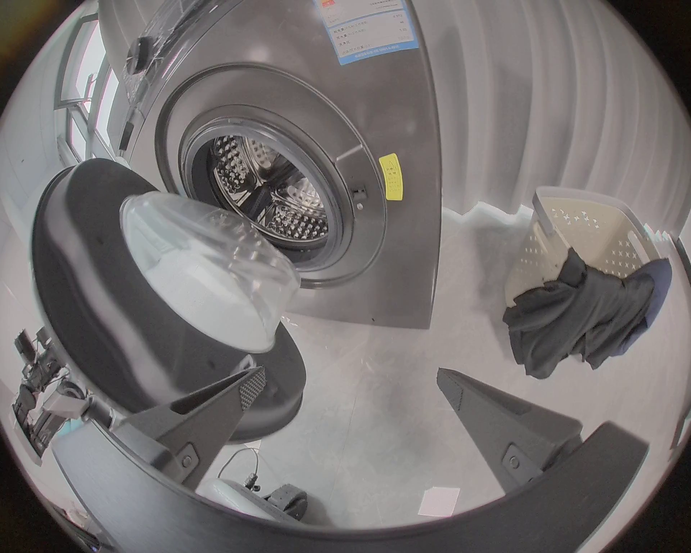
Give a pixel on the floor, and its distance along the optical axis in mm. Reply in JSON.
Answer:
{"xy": [388, 432], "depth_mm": 400}

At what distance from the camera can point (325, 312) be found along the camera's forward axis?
590mm

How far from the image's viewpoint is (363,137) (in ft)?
0.522

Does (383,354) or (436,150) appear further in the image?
(383,354)

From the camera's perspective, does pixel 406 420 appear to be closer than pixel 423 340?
Yes

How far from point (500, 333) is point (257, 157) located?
3.092ft

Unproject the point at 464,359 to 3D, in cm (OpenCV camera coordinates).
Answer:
(33.1, 23.5, 44.6)

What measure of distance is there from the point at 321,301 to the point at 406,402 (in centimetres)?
36.4

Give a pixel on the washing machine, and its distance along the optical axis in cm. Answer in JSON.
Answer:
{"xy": [411, 238], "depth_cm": 24.9}

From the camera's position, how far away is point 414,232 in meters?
0.239

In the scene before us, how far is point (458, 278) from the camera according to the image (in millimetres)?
596

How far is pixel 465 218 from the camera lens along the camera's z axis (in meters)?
0.743

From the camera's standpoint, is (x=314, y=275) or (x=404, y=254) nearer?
(x=404, y=254)

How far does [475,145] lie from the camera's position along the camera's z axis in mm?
486

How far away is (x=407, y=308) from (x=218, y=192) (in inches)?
19.92

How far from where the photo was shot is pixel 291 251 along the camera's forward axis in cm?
44.3

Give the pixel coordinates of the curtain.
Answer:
(560, 93)

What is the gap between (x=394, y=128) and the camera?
143 mm

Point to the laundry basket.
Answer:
[597, 215]

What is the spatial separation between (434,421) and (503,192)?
2.862ft

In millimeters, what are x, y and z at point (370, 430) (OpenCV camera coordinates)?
(66, 417, 416)
